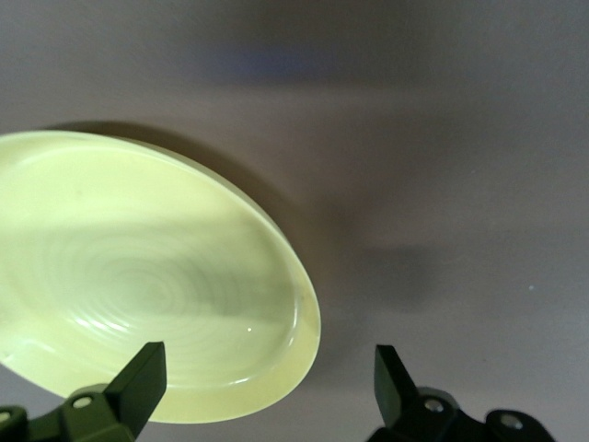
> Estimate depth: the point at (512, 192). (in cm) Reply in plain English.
The point at (512, 192) has a depth from the camera of 14.3 cm.
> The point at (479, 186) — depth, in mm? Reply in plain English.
The depth of the point at (479, 186) is 143 mm.
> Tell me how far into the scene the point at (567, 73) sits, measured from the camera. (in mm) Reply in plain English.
The z-distance from the camera to the point at (567, 73) is 119 mm.
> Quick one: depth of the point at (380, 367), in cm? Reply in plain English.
The z-distance from the camera to the point at (380, 367) is 13.7 cm.
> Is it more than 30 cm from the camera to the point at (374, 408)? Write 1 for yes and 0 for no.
0
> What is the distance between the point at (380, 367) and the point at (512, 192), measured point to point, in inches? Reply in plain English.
Taking depth into account, the point at (380, 367) and the point at (512, 192) are 3.4 in apart.
